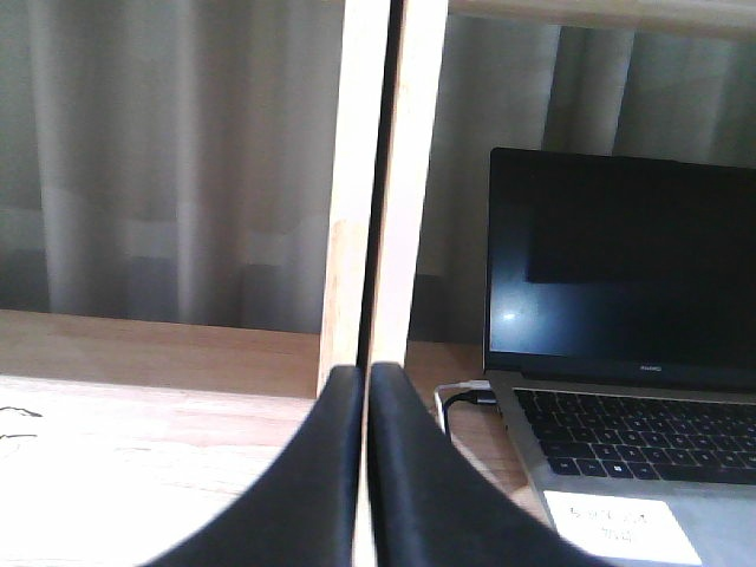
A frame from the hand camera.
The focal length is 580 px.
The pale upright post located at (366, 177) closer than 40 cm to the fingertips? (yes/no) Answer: Yes.
